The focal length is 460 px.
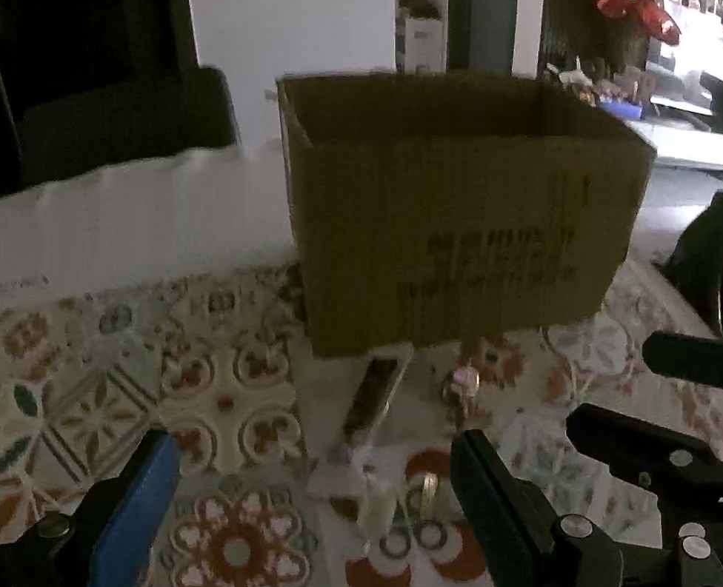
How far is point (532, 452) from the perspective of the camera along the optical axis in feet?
0.826

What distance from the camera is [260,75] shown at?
122.5 centimetres

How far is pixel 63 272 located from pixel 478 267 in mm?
380

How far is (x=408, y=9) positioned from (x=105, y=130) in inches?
131.64

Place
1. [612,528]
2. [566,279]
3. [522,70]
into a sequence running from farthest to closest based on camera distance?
1. [522,70]
2. [566,279]
3. [612,528]

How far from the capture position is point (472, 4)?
109.37 inches

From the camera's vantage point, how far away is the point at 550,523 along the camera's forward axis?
0.078 metres

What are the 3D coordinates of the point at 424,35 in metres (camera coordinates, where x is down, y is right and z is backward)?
(-1.983, 0.522, -3.086)

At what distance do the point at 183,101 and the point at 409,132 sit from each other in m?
0.411

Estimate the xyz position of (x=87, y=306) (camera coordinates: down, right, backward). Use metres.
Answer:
(0.009, -0.236, -0.343)

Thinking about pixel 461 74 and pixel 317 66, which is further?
pixel 317 66

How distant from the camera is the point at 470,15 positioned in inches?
112.30

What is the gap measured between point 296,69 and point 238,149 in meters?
0.815

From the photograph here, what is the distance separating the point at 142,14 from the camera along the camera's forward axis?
3.520ft

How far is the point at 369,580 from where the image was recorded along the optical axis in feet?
0.637

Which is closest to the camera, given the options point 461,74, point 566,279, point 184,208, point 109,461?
point 109,461

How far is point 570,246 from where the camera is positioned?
0.278 metres

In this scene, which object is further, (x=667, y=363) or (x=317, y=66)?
(x=317, y=66)

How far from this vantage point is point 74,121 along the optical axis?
0.562 meters

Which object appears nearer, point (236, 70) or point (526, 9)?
point (236, 70)

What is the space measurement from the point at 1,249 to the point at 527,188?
1.798ft

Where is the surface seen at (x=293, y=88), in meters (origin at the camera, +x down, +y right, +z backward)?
(-0.154, -0.047, -0.314)

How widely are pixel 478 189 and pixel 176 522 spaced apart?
0.801 ft
